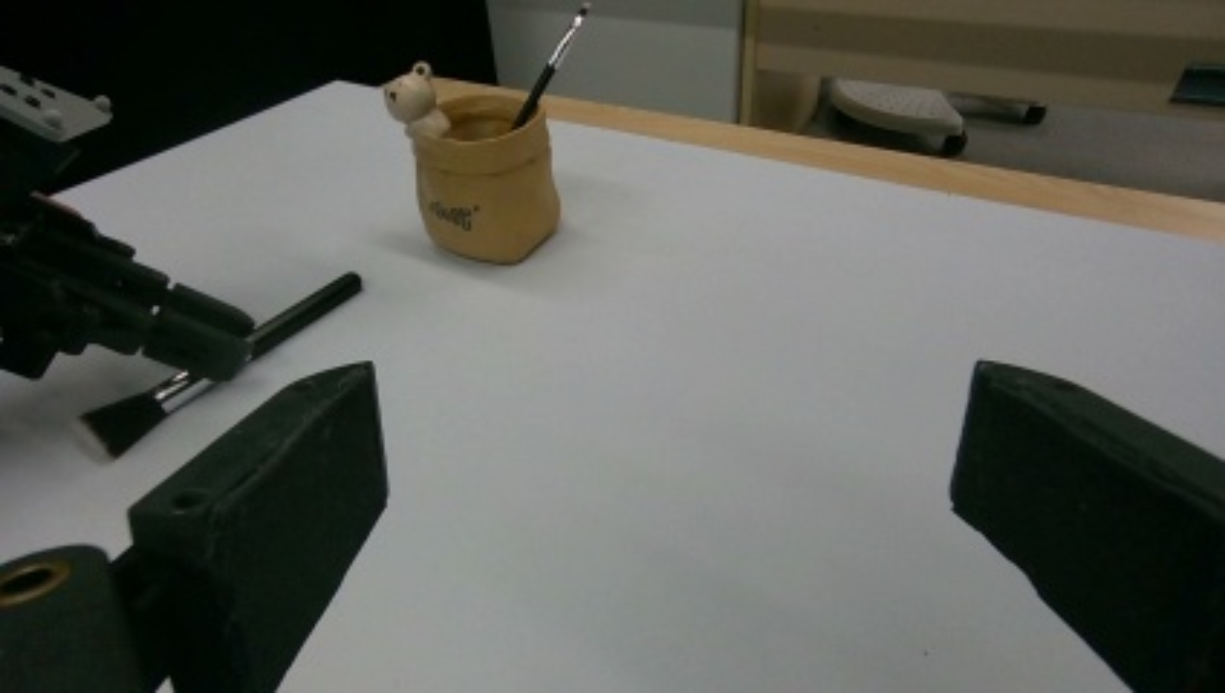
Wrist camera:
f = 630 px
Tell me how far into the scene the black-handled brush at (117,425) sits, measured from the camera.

The depth is 276 millimetres.

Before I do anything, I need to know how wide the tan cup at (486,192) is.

I'd estimate 76 millimetres.

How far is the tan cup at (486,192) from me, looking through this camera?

The camera is 340 millimetres from the tan cup at (486,192).

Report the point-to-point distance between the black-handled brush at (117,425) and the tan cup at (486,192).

I get 203 millimetres.

